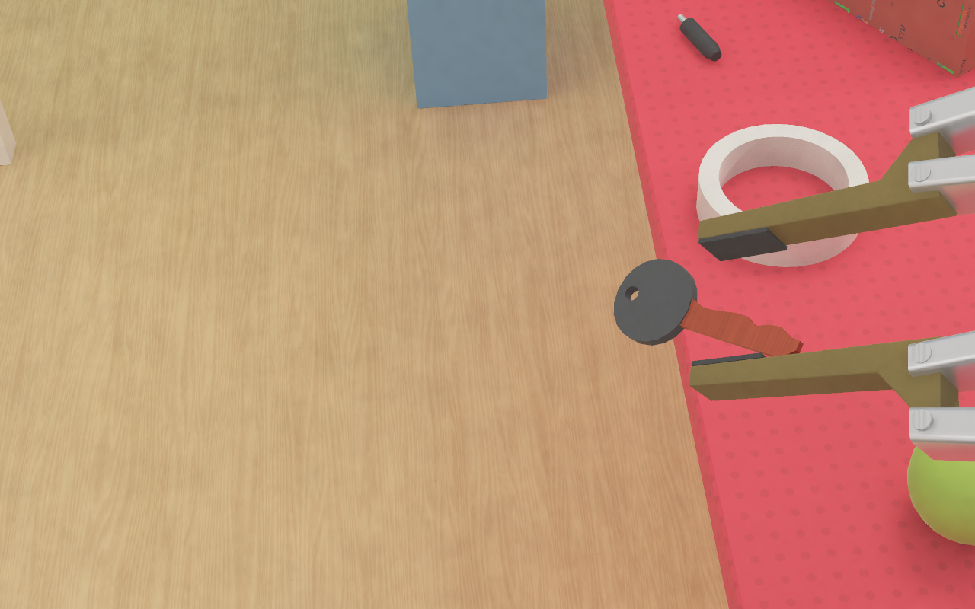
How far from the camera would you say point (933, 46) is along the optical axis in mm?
975

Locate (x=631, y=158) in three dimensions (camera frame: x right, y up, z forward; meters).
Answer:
(0.219, 0.221, 2.254)

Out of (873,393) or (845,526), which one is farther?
(873,393)

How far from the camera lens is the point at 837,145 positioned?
897mm

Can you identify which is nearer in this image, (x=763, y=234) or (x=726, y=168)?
(x=763, y=234)

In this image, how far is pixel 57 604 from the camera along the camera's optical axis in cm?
176.3

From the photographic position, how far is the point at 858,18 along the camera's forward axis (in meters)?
1.019

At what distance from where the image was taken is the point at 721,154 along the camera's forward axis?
89.6 cm

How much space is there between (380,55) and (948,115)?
2164mm

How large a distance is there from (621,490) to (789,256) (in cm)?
101.6

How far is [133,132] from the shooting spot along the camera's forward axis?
234.6 cm

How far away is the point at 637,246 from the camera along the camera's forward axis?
2.127 metres

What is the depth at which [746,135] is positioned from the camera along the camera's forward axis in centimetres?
90.7

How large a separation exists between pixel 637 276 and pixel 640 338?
1.7 centimetres

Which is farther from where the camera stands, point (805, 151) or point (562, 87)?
point (562, 87)

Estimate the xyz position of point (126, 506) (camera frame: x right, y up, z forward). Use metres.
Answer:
(-0.451, -0.253, 1.855)

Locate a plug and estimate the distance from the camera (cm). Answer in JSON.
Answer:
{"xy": [699, 38], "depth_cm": 99.5}

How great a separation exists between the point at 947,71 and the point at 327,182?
1.384 metres
